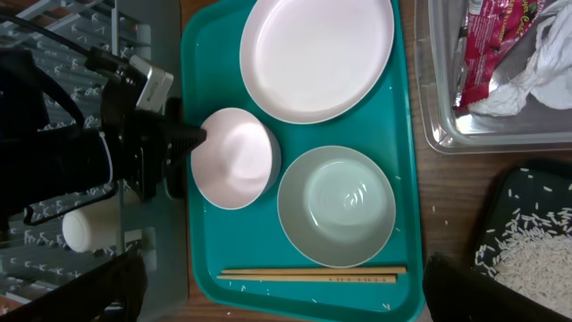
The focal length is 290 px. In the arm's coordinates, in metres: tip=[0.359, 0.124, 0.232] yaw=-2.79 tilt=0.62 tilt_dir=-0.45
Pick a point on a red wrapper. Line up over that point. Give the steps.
Red wrapper: at (501, 18)
Going straight down, the gripper lands at: (383, 195)
Offset right in the picture ≈ 0.098 m
Offset up in the picture ≈ 0.159 m
Picture right, in the arm's axes = (cos(yaw), sin(yaw)) = (cos(-2.79), sin(-2.79)) = (-0.939, -0.344)
Picture up, in the arm's axes = (-sin(yaw), cos(yaw)) = (0.344, -0.939)
Move = offset right × picture right + offset up × picture up = 0.098 × (-0.939, -0.344) + 0.159 × (0.344, -0.939) = (-0.037, -0.183) m
Target = tip + move = (0.359, 0.124) + (-0.037, -0.183) = (0.322, -0.059) m
Distance to move = √((-0.037)² + (-0.183)²) = 0.187 m
Lined up already (within 0.02 m)? 0.187 ≥ 0.02, so no
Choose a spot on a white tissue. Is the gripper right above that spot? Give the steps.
White tissue: at (545, 79)
Going straight down, the gripper lands at: (383, 195)
Offset right in the picture ≈ 0.126 m
Offset up in the picture ≈ 0.103 m
Picture right, in the arm's axes = (cos(yaw), sin(yaw)) = (cos(-2.79), sin(-2.79)) = (-0.939, -0.344)
Picture up, in the arm's axes = (-sin(yaw), cos(yaw)) = (0.344, -0.939)
Move = offset right × picture right + offset up × picture up = 0.126 × (-0.939, -0.344) + 0.103 × (0.344, -0.939) = (-0.083, -0.140) m
Target = tip + move = (0.359, 0.124) + (-0.083, -0.140) = (0.276, -0.016) m
Distance to move = √((-0.083)² + (-0.140)²) = 0.163 m
Lined up (within 0.02 m)? 0.163 ≥ 0.02, so no
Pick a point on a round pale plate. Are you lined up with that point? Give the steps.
Round pale plate: at (316, 43)
Going straight down, the gripper lands at: (383, 195)
Offset right in the picture ≈ -0.077 m
Offset up in the picture ≈ 0.174 m
Picture right, in the arm's axes = (cos(yaw), sin(yaw)) = (cos(-2.79), sin(-2.79)) = (-0.939, -0.344)
Picture up, in the arm's axes = (-sin(yaw), cos(yaw)) = (0.344, -0.939)
Move = offset right × picture right + offset up × picture up = -0.077 × (-0.939, -0.344) + 0.174 × (0.344, -0.939) = (0.132, -0.137) m
Target = tip + move = (0.359, 0.124) + (0.132, -0.137) = (0.491, -0.013) m
Distance to move = √(0.132² + (-0.137)²) = 0.190 m
Lined up (within 0.02 m)? 0.190 ≥ 0.02, so no
